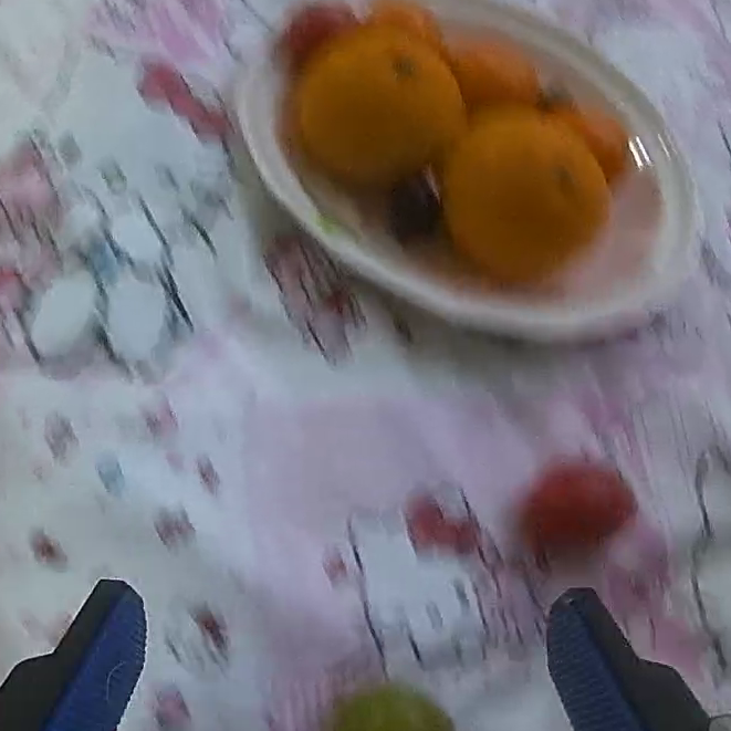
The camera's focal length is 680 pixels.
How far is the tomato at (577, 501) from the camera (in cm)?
21.0
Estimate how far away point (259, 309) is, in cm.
21.9
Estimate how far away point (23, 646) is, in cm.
15.8
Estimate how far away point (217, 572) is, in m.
0.181
